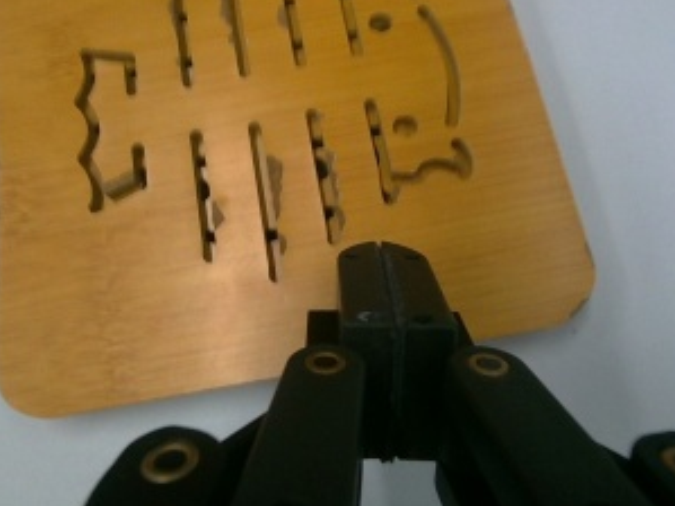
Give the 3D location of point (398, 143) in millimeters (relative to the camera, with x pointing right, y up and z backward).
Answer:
(16, 28, -127)

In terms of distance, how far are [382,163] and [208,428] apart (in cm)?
8.0

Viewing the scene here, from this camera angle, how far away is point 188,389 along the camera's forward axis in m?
0.12

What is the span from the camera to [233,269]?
0.12m

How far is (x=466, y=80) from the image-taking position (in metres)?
0.13

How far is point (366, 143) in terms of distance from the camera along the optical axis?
5.01 inches

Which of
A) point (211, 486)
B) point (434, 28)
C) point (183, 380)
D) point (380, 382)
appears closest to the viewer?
point (211, 486)

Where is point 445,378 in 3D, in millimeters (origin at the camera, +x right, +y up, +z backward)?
(15, -18, -69)

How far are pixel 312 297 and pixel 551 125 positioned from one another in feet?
0.27

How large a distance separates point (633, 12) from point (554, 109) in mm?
41

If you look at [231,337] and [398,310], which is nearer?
[398,310]

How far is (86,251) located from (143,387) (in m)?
0.04

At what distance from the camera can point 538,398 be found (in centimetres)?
6.1

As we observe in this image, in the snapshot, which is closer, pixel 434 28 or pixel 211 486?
pixel 211 486

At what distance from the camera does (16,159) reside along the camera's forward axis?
0.12 metres

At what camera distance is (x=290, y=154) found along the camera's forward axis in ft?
0.42

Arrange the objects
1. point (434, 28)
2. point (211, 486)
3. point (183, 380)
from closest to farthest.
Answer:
point (211, 486) < point (183, 380) < point (434, 28)

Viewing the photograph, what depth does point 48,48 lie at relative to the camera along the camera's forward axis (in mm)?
134

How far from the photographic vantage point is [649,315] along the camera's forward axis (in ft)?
0.41

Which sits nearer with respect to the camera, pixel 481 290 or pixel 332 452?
pixel 332 452

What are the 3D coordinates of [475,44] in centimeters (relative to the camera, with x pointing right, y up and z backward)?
(3.8, 5.7, -13.4)

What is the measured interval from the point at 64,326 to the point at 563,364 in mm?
123

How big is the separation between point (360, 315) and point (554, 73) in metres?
0.11
